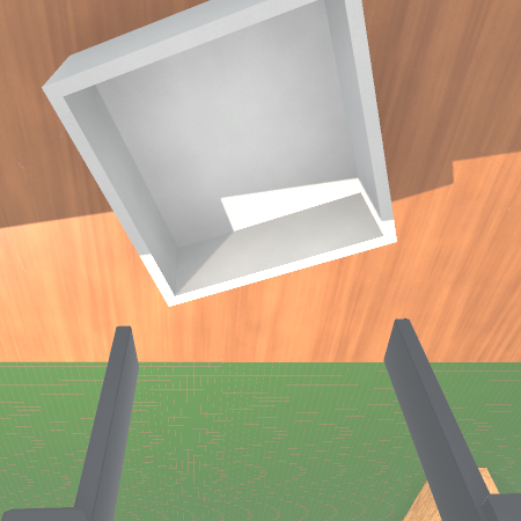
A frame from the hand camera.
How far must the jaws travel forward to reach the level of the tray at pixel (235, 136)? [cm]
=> It's 13.3 cm.
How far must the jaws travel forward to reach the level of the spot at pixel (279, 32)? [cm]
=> It's 13.3 cm.
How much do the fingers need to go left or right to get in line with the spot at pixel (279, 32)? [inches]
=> 0.6 in to the right or so.
